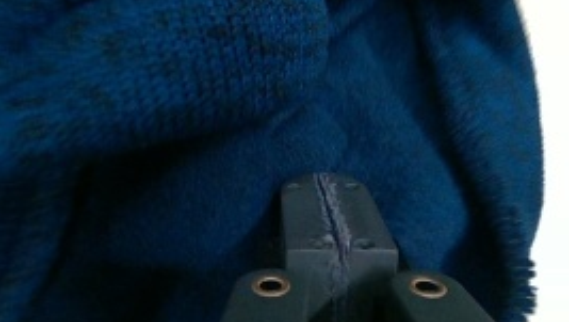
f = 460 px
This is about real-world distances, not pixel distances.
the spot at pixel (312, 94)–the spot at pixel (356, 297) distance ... 5.5 cm
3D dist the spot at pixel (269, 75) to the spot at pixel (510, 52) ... 7.8 cm
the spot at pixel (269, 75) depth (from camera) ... 9.2 cm
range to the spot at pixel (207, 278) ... 9.5 cm
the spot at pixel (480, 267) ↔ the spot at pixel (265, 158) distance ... 5.9 cm
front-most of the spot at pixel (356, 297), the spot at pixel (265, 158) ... the spot at pixel (356, 297)
